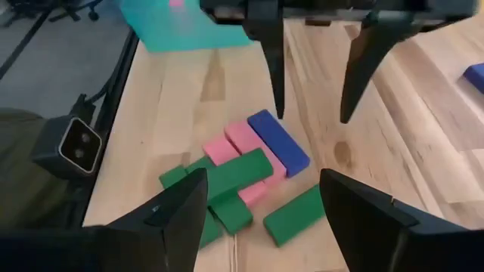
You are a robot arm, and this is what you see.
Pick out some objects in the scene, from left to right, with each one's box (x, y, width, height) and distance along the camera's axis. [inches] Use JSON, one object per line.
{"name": "pink wooden block", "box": [203, 137, 64, 69], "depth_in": 9.3}
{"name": "green wooden block", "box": [207, 148, 66, 58], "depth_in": 8.0}
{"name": "green wooden block", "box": [210, 193, 43, 42], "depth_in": 8.0}
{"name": "pink wooden block", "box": [225, 121, 61, 64], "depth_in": 9.6}
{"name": "blue wooden block", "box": [248, 110, 62, 68], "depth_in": 9.4}
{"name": "green wooden block", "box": [263, 185, 62, 61], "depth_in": 7.7}

